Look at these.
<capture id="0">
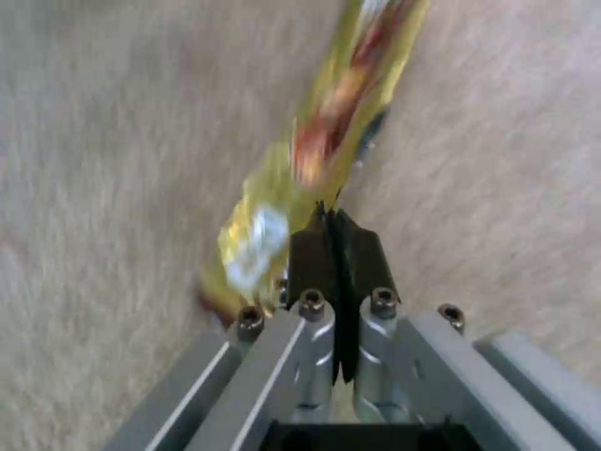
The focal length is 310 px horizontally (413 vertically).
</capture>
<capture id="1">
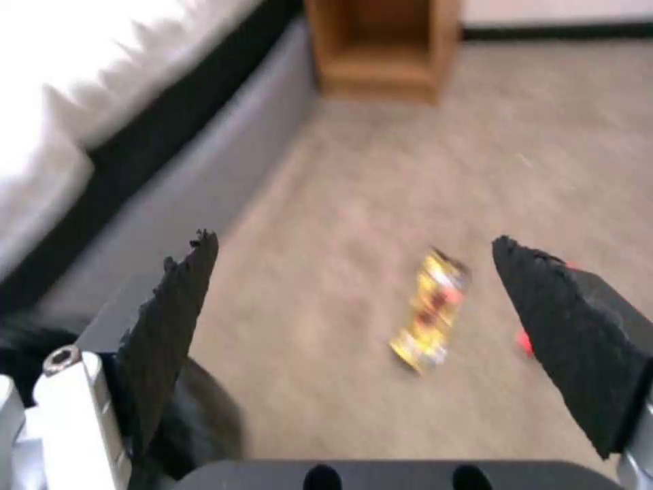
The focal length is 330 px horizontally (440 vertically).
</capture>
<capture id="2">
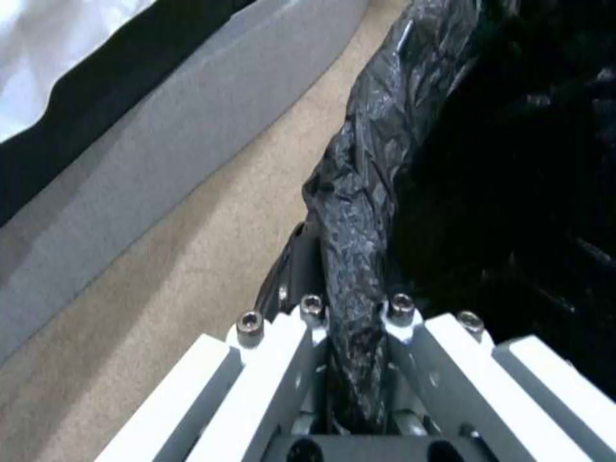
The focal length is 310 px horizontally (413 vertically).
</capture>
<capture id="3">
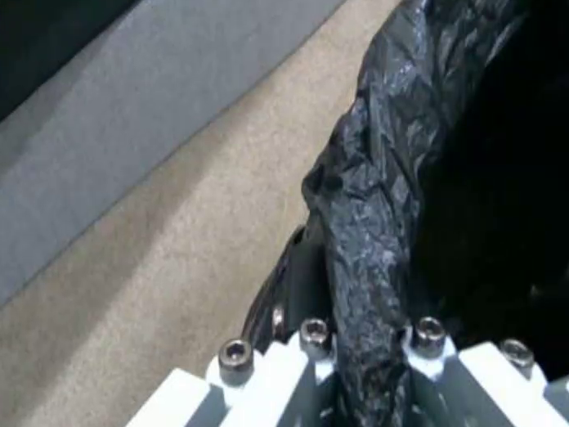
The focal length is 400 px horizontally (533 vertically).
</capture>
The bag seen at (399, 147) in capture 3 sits 11.2 centimeters from the camera.
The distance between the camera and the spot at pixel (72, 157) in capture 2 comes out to 34.3 centimeters.
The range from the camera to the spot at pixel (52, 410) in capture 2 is 39.7 centimeters.
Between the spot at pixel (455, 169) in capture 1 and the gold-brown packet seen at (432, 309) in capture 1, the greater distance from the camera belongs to the spot at pixel (455, 169) in capture 1.
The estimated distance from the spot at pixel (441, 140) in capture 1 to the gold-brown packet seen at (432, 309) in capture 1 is 42.3 centimeters.
